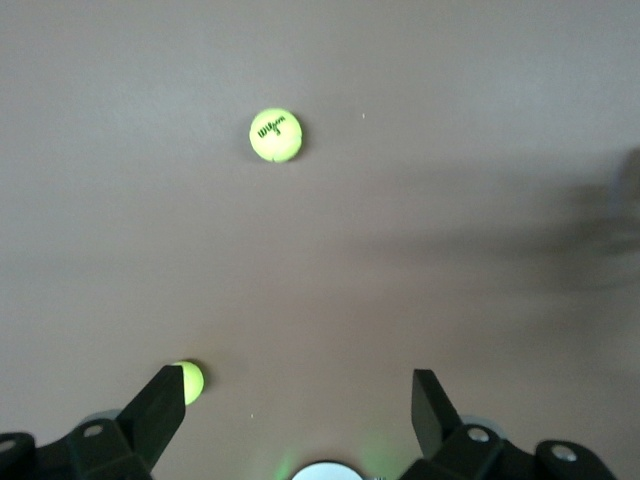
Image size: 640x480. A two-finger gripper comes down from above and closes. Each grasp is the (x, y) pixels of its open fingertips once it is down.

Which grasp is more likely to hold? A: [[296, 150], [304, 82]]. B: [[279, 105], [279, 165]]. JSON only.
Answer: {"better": "B", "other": "finger_hits_object"}

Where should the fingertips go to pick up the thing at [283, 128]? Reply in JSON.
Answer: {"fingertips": [[276, 168], [278, 102]]}

